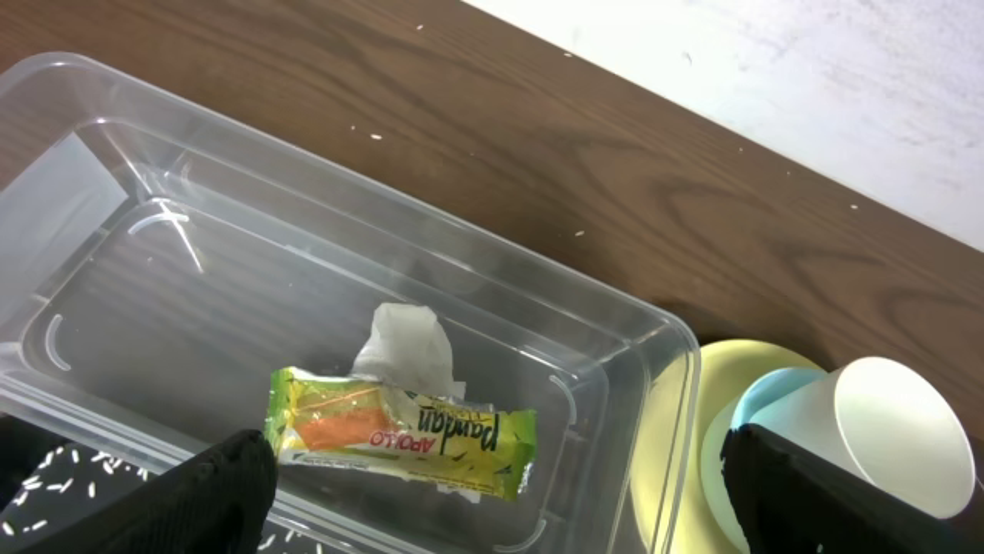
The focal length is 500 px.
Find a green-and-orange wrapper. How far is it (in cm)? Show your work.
Location: (354, 423)
Opposite edges: (268, 412), (534, 454)
Size in pixels = sqrt((534 - 268)^2 + (454 - 412)^2) = 269 px
True size: about 13.1 cm
Distance from the camera = focal length * true size / size in pixels = 500 * 13.1 / 269 = 24.3 cm
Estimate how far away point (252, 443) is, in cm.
8.9
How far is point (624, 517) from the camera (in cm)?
21.7
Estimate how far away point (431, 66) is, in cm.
39.9
